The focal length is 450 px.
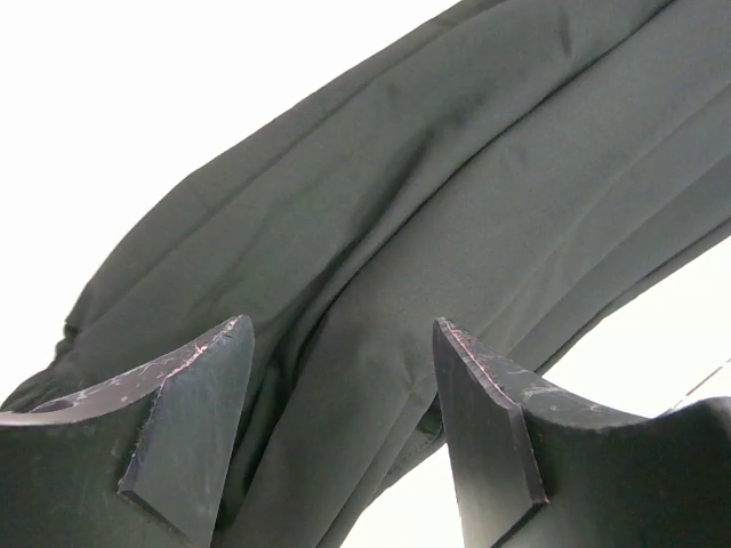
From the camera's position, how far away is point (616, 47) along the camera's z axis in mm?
226

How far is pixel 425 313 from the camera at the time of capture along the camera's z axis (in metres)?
0.194

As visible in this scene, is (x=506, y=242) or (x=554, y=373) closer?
(x=506, y=242)

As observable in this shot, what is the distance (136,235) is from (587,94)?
218mm

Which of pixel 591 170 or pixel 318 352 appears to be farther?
pixel 591 170

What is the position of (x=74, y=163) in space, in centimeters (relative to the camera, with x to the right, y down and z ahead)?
(-11.1, -4.5, 17.4)

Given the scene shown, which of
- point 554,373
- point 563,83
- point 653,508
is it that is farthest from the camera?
point 554,373

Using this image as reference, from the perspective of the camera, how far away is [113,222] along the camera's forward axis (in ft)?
0.602

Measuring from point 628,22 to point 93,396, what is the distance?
0.919ft

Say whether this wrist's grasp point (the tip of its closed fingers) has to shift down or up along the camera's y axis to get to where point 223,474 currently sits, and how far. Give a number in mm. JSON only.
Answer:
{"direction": "down", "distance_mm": 37}

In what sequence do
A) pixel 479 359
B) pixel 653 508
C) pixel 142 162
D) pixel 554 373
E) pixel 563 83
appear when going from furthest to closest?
pixel 554 373 → pixel 563 83 → pixel 142 162 → pixel 479 359 → pixel 653 508

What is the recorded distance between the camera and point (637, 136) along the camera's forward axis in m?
0.231

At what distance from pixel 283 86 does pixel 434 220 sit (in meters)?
0.089

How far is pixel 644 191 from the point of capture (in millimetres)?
257

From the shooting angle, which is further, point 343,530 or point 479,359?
point 343,530

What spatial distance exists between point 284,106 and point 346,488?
0.541ft

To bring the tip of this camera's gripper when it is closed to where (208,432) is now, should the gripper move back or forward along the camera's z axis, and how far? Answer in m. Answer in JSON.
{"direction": "back", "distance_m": 0.040}

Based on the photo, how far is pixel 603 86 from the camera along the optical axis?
221 mm

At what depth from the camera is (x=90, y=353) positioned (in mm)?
168

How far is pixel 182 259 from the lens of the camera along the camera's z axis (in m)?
0.174

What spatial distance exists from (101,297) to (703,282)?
0.390 meters

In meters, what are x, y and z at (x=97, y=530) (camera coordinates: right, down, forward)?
(-0.040, 0.039, 0.069)

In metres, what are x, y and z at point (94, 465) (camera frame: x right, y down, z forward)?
(-0.038, 0.027, 0.063)

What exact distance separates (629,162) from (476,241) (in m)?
0.104

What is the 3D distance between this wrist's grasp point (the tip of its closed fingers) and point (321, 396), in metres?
0.048

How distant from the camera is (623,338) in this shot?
311 millimetres

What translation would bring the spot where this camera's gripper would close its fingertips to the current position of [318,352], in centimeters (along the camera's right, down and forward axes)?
(-1.1, 1.4, 3.8)
